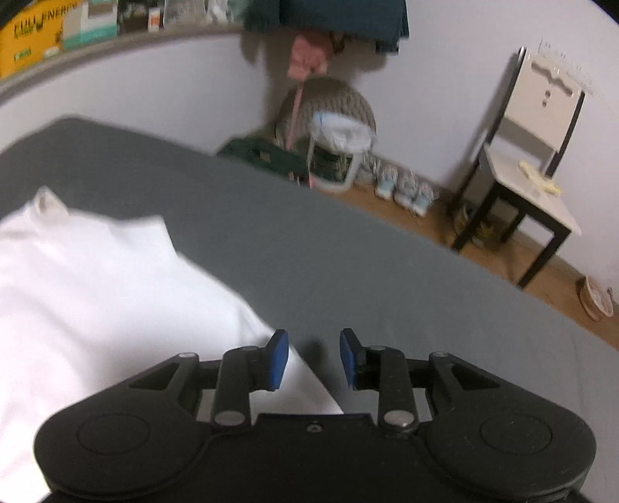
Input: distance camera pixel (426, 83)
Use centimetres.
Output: roughly 97.0 cm
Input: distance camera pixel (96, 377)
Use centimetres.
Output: roughly 13.5 cm
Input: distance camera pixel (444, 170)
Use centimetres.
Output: roughly 120.4 cm
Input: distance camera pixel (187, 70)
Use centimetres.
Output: roughly 66.8 cm
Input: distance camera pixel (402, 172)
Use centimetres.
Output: roughly 123.9 cm
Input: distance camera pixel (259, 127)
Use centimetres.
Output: roughly 124.4 cm
